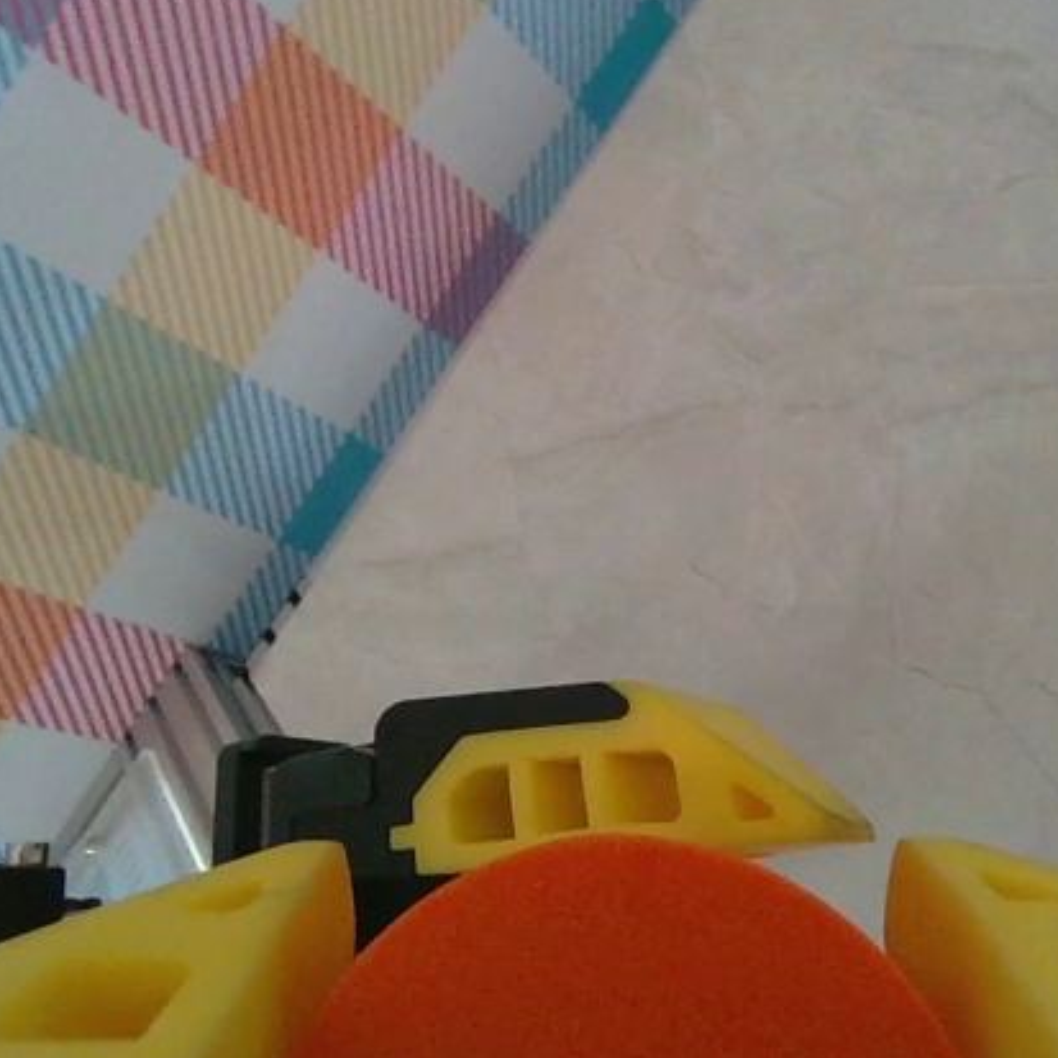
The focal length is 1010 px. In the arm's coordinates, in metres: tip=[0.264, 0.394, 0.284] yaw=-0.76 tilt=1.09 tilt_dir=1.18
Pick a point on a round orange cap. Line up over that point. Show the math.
Round orange cap: at (626, 990)
Spot straight below the gripper: (603, 898)
Offset right in the image ≈ 0.013 m
Offset up in the image ≈ -0.010 m
Image right, in the arm's axes = (cos(yaw), sin(yaw)) = (cos(-0.76), sin(-0.76)) = (0.725, -0.689)
Image up, in the arm's axes = (-sin(yaw), cos(yaw)) = (0.689, 0.725)
Move = offset right × image right + offset up × image up = 0.013 × (0.725, -0.689) + (-0.010) × (0.689, 0.725) = (0.003, -0.016) m
New position = tip + move = (0.264, 0.394) + (0.003, -0.016) = (0.267, 0.378) m
Distance to move = √(0.003² + (-0.016)²) = 0.016 m
Lined up to begin with (within 0.02 m)? 0.016 < 0.02, so yes
